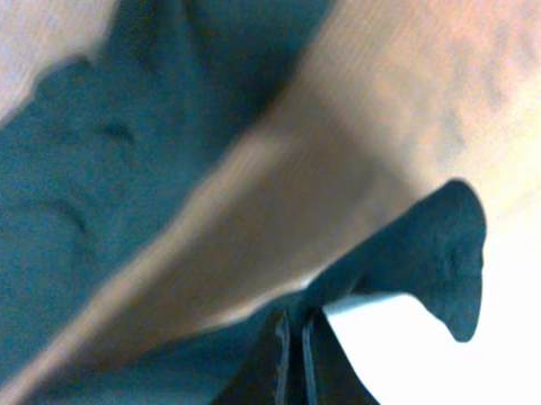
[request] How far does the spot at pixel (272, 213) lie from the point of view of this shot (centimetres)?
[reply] The camera is separated from the spot at pixel (272, 213) by 23.7 cm.
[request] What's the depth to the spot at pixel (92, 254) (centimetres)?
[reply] From where the picture was taken, the spot at pixel (92, 254) is about 26.4 cm away.
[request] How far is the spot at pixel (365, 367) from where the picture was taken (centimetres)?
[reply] The range from the camera to the spot at pixel (365, 367) is 22.3 cm.
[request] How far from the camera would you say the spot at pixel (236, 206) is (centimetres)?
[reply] The spot at pixel (236, 206) sits 24.2 cm from the camera.
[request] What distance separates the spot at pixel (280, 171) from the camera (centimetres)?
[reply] The estimated depth of the spot at pixel (280, 171) from the camera is 23.6 cm.
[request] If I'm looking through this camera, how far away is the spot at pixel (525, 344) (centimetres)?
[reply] The range from the camera to the spot at pixel (525, 344) is 20.4 cm.
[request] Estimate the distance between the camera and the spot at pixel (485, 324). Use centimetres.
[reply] The distance between the lens and the spot at pixel (485, 324) is 20.9 cm.
